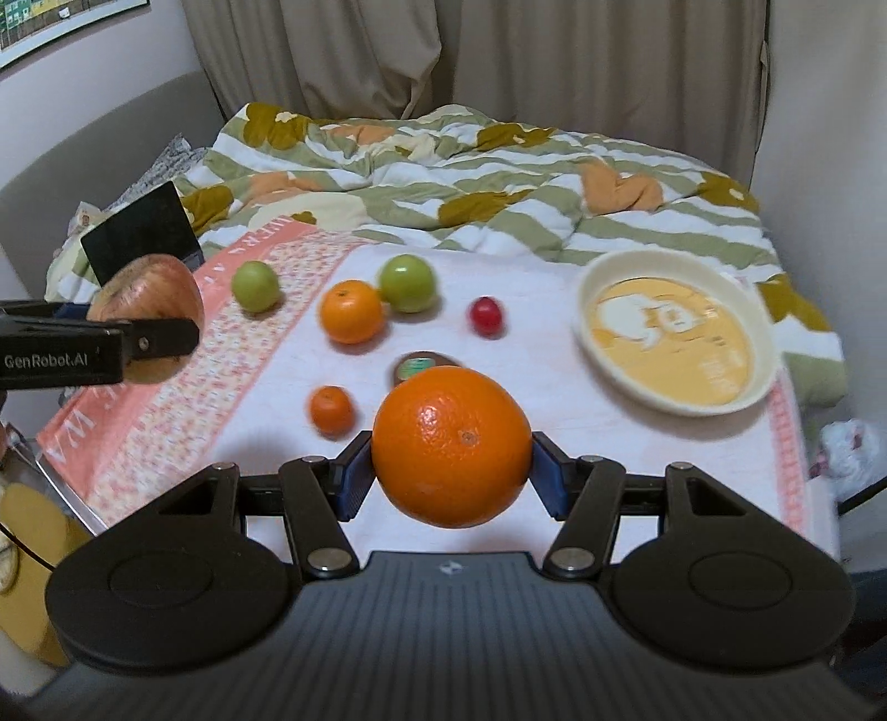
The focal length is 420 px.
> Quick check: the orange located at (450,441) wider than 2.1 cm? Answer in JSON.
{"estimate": true}
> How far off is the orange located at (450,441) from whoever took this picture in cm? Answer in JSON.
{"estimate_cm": 11.5}
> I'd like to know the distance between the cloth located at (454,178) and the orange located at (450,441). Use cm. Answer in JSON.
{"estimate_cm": 96.3}
